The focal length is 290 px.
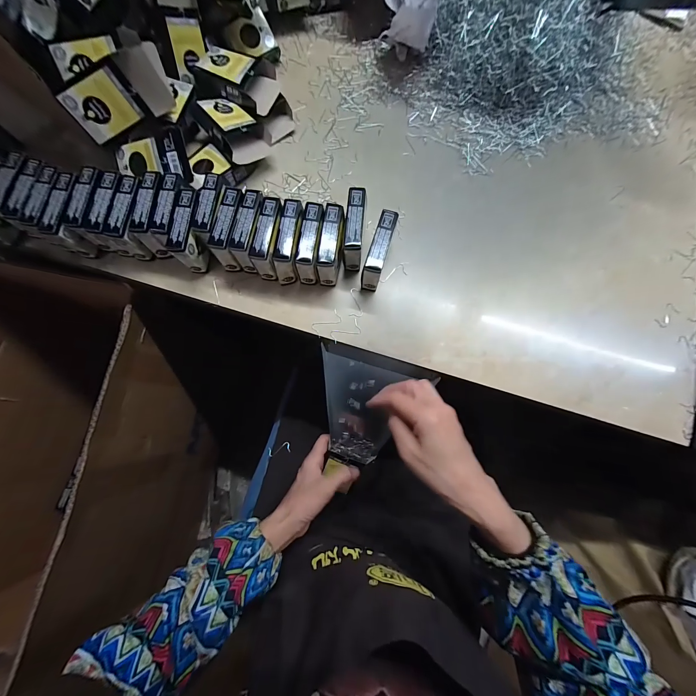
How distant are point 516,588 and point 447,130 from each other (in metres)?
0.540

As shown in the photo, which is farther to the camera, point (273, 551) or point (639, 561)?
point (639, 561)

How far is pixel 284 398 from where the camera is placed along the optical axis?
1.948ft

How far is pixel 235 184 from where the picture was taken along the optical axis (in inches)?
14.73

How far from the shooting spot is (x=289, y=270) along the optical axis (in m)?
0.328

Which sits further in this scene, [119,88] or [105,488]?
[105,488]

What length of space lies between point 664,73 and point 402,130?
1.377 feet

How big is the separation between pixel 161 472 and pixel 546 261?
68.1 centimetres

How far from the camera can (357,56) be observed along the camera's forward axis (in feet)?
1.402

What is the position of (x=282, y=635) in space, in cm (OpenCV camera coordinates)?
(-5.3, 23.0, 23.6)

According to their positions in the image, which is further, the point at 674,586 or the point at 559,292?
the point at 674,586

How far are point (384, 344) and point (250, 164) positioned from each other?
287 mm

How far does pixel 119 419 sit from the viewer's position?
40.0 cm

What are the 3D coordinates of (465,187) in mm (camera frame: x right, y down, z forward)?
(157, -214, 391)

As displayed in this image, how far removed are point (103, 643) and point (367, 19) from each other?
832 millimetres

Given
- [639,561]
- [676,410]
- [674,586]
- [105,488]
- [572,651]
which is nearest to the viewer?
[572,651]

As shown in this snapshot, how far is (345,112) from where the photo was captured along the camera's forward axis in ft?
1.340

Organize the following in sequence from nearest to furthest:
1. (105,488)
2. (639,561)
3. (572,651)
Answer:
(572,651)
(105,488)
(639,561)

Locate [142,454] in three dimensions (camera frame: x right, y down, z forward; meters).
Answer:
(-0.322, 0.167, 0.460)

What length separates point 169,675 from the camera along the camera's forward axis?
0.254m

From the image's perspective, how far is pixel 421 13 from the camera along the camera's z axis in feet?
1.144

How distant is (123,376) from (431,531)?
1.697ft

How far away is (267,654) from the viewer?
22.1 centimetres
